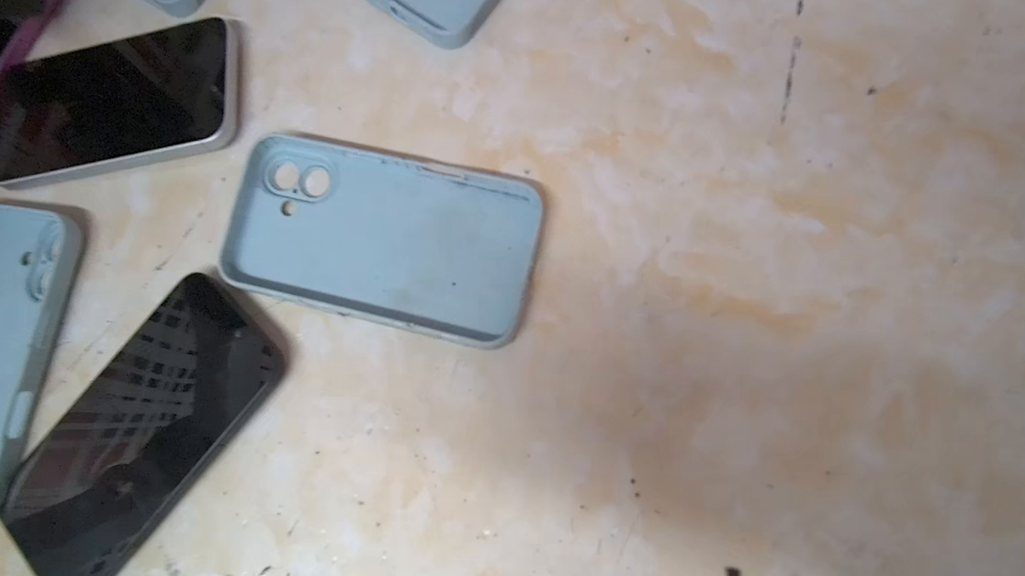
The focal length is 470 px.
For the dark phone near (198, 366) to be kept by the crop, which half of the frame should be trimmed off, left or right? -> right
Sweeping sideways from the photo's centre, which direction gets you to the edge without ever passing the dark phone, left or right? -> right
